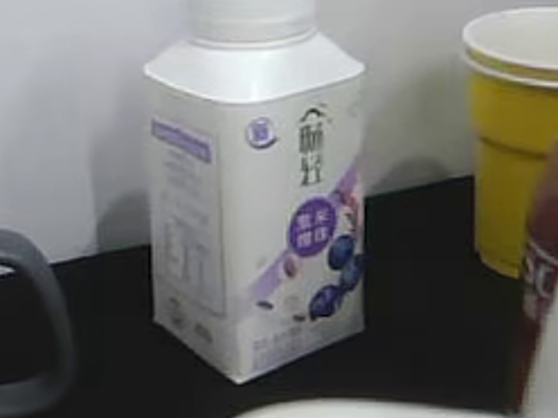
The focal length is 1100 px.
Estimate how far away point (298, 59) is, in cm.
32.7
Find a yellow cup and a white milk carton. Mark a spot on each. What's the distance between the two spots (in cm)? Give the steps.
Yellow cup: pixel (527, 55), depth: about 39.8 cm
White milk carton: pixel (257, 100), depth: about 31.8 cm
Gap in the image plane: about 10.8 cm
Depth gap = 39.8 - 31.8 = 8.0 cm
Total distance = sqrt(gap in the image plane^2 + depth gap^2) = sqrt(10.8^2 + 8.0^2) = 13.4 cm
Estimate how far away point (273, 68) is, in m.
0.324
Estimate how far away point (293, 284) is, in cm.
34.5
